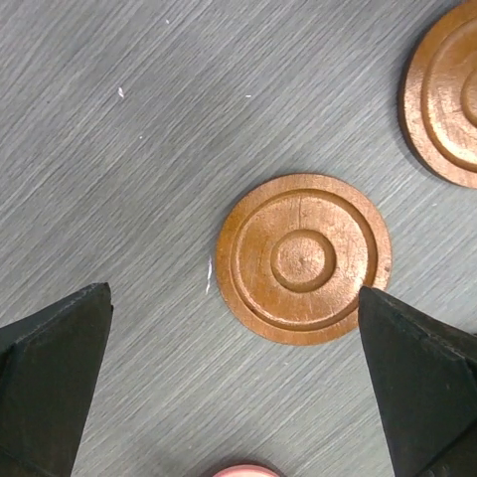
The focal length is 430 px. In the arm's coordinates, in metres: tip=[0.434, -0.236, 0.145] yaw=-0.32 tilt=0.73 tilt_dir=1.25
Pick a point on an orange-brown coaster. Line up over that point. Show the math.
Orange-brown coaster: pixel (303, 240)
Where the gripper would land: (236, 243)
Gap right in the image ≈ 0.041 m
Gap up in the image ≈ 0.001 m
Image right, in the arm's axes = (cos(yaw), sin(yaw)) = (cos(-0.32), sin(-0.32)) = (0.949, -0.315)
Image up, in the arm's axes = (-sin(yaw), cos(yaw)) = (0.315, 0.949)
Move = gap right × image right + gap up × image up = 0.041 × (0.949, -0.315) + 0.001 × (0.315, 0.949) = (0.039, -0.012) m
New position = tip + move = (0.434, -0.236) + (0.039, -0.012) = (0.473, -0.248) m
Length of the move = √(0.039² + (-0.012)²) = 0.041 m
Lined up already (within 0.02 m)? 0.041 ≥ 0.02, so no
